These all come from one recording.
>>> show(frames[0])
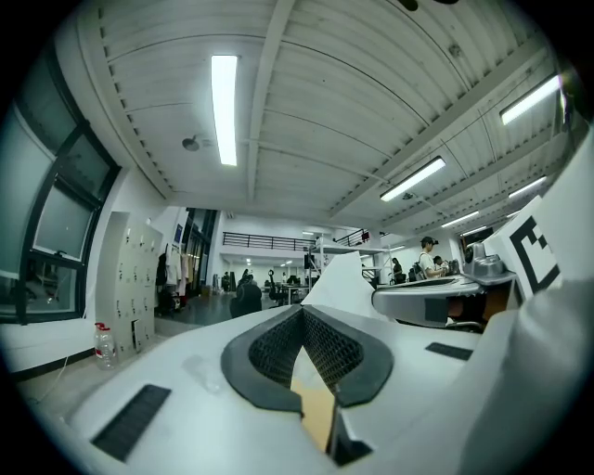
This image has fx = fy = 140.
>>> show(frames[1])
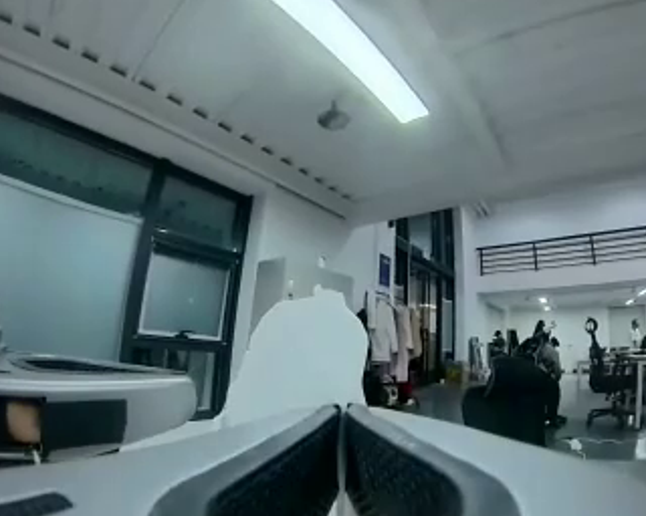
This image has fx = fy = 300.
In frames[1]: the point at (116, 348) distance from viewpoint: 2.11 meters
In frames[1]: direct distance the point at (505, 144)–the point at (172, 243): 2.94 meters
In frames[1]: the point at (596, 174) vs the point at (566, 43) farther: the point at (596, 174)
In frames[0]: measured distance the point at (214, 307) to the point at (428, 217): 6.88 meters
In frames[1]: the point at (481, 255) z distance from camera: 5.09 meters
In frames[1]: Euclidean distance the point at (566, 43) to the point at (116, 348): 3.66 meters
